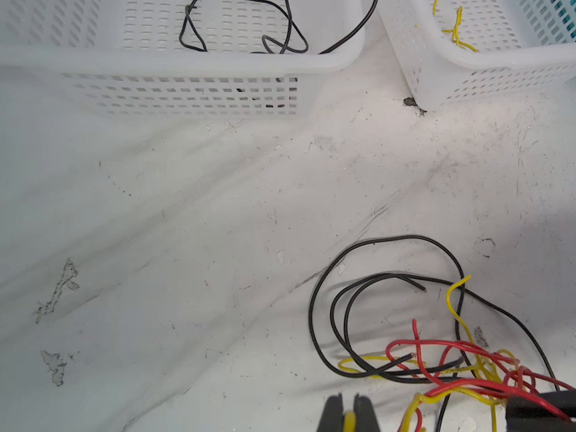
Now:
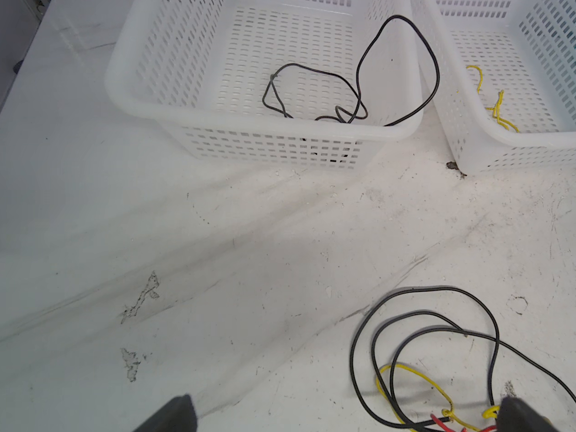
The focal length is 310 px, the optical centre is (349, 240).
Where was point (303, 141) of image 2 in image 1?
[224, 82]
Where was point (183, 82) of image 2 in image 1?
[67, 19]
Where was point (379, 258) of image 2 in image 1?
[334, 214]
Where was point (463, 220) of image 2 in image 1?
[424, 162]
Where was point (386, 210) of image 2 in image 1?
[339, 159]
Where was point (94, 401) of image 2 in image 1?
[15, 414]
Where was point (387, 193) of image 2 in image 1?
[338, 139]
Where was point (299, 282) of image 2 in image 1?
[246, 251]
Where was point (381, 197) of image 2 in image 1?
[333, 145]
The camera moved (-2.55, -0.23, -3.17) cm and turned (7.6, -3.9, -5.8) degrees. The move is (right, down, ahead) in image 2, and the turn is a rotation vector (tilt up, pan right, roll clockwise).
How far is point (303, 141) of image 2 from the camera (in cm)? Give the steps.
Match in image 1: (224, 82)
Lens distortion: small, but non-square pixels can throw off triangulation
Depth by eye ≈ 28.7 cm
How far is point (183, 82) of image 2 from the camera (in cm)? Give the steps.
Match in image 1: (67, 19)
Lens distortion: small, but non-square pixels can throw off triangulation
Depth by eye ≈ 33.3 cm
